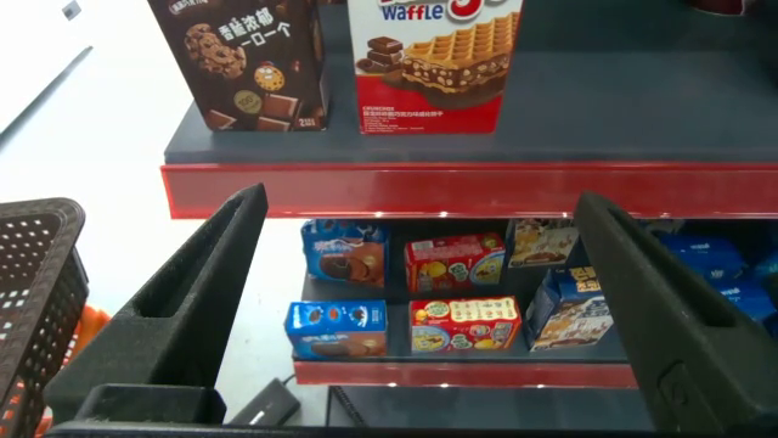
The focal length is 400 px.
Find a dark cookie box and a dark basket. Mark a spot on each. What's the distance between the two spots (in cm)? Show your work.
Dark cookie box: pixel (244, 43), depth ≈ 21.7 cm
Dark basket: pixel (26, 220), depth ≈ 33.0 cm
Offset in the image plane ≈ 24.6 cm
Depth offset = 33.0 - 21.7 = 11.3 cm
Total distance = √(offset in the image plane² + depth offset²) = √(24.6² + 11.3²) = 27.1 cm
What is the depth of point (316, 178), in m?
0.25
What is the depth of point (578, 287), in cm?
48.3
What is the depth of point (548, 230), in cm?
56.5
